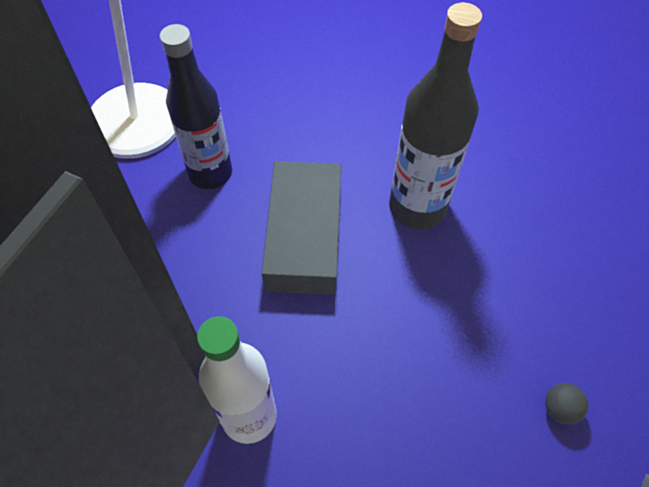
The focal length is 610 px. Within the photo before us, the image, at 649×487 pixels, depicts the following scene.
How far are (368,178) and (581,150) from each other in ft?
0.987

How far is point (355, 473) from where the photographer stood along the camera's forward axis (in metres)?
0.629

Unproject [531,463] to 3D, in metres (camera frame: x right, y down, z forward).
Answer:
(0.216, 0.230, 0.635)

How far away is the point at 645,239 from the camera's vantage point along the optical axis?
773mm

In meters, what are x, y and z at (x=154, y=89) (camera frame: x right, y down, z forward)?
(-0.244, -0.221, 0.875)

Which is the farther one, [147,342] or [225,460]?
[225,460]

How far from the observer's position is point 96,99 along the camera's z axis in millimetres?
889

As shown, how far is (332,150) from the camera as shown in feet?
2.766

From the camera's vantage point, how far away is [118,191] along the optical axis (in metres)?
0.396

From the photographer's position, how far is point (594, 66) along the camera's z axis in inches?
36.49

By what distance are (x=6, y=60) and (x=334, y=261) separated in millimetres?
463

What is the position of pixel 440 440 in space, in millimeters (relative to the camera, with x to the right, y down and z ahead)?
(124, 209, 646)

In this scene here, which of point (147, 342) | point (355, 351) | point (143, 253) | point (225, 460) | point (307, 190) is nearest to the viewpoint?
point (147, 342)

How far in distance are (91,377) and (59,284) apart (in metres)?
0.070

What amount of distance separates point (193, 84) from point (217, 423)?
1.188ft

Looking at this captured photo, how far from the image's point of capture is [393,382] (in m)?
0.678

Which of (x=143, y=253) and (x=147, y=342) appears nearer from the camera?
(x=147, y=342)

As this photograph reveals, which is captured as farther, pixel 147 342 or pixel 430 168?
pixel 430 168

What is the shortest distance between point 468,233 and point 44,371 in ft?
2.000

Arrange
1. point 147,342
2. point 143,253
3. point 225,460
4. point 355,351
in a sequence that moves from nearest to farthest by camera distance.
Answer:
point 147,342, point 143,253, point 225,460, point 355,351

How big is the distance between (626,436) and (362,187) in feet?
1.388

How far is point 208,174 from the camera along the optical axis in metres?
0.781

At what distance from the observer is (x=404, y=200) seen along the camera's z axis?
739mm
